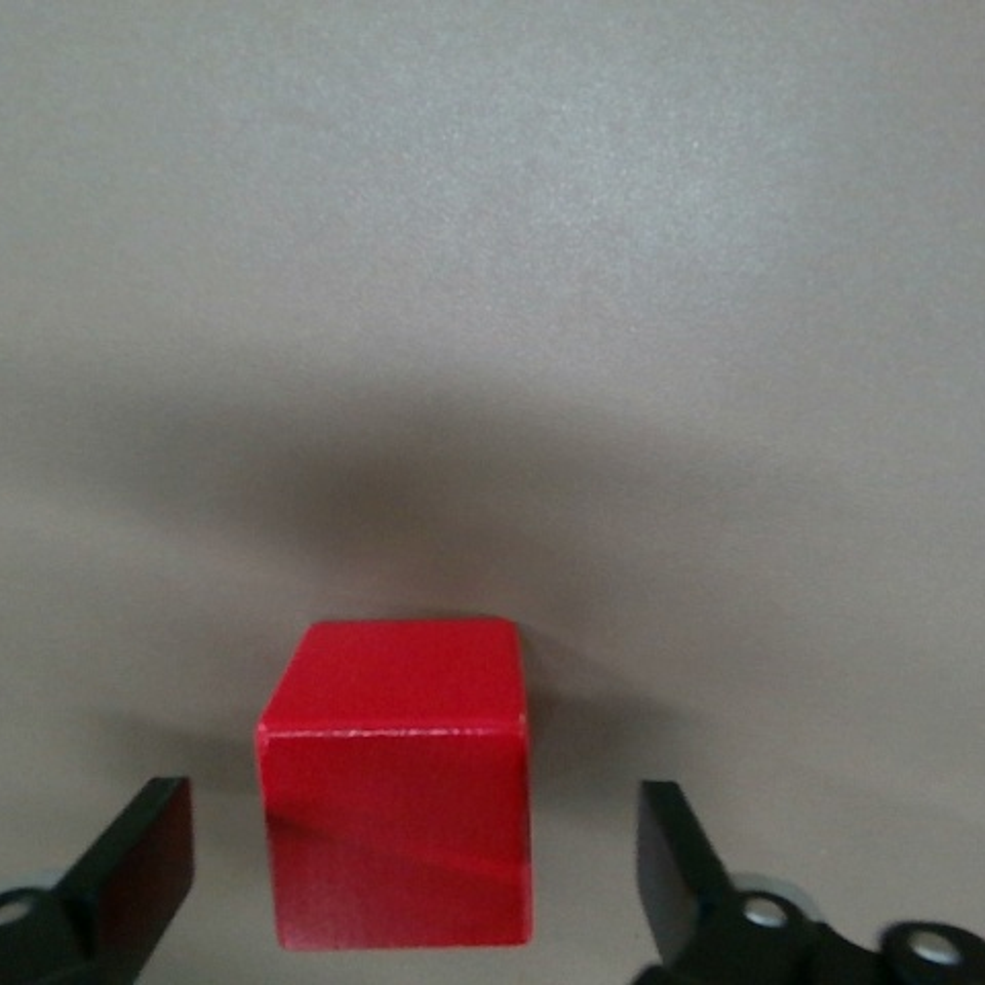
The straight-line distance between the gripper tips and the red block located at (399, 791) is 0.025 m.
